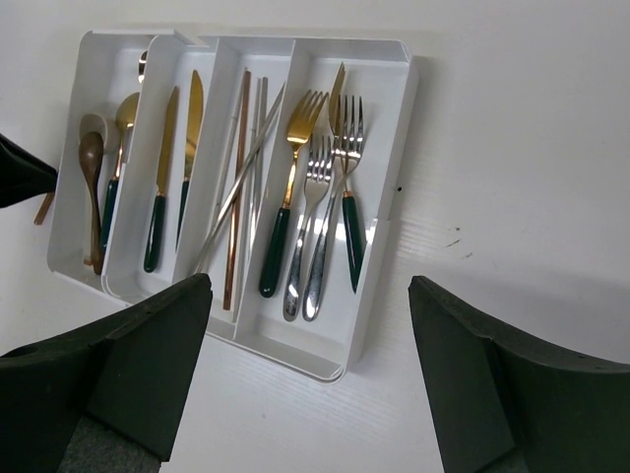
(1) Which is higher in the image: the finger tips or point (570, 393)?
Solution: the finger tips
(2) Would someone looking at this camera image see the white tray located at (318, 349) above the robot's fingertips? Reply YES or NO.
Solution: NO
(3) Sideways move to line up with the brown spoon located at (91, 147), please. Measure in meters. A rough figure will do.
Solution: left: 0.25 meters
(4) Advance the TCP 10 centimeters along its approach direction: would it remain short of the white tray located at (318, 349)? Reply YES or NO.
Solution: NO
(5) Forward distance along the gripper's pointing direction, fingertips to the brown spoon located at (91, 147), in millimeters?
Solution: about 257 millimeters
